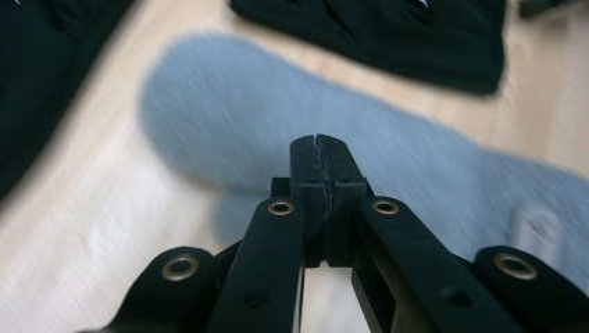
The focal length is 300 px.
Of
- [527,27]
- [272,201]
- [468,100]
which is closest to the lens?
[272,201]

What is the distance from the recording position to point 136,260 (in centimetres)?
14.2

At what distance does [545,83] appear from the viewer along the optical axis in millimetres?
207

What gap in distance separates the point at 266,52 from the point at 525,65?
7.17 inches

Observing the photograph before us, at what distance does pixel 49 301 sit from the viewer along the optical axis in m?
0.132

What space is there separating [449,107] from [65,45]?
22.5 centimetres

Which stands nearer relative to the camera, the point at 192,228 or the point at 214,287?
the point at 214,287

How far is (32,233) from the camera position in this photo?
0.140m

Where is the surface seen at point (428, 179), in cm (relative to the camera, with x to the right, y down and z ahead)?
(7.5, 0.7, 16.9)

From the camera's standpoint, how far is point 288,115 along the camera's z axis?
0.172 m

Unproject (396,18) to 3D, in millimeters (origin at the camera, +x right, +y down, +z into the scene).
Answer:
(65, -95, 192)

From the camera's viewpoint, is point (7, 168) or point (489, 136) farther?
point (489, 136)

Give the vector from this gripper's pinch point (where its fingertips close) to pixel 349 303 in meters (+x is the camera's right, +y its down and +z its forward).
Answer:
(0.017, 0.064, 0.034)

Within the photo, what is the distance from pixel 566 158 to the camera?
0.616 feet

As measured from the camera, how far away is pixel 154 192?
0.153 meters

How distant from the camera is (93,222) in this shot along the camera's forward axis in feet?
0.476

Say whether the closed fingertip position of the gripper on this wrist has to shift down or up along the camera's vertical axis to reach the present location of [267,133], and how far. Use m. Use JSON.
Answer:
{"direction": "up", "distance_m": 0.020}

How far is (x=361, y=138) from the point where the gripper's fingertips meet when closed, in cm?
7.1

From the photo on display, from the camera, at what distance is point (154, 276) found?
0.192 ft

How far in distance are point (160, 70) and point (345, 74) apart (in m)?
0.112

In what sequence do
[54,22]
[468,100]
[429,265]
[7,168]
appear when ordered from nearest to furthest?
1. [429,265]
2. [7,168]
3. [54,22]
4. [468,100]

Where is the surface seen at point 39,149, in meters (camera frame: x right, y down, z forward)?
(-0.128, -0.009, 0.150)

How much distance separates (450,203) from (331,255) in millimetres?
109

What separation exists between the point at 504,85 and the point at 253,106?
170 millimetres

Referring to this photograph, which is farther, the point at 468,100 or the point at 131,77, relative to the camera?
the point at 468,100

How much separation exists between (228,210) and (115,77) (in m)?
0.103

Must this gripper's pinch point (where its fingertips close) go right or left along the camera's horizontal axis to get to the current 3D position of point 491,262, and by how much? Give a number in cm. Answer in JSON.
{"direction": "right", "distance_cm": 3.0}
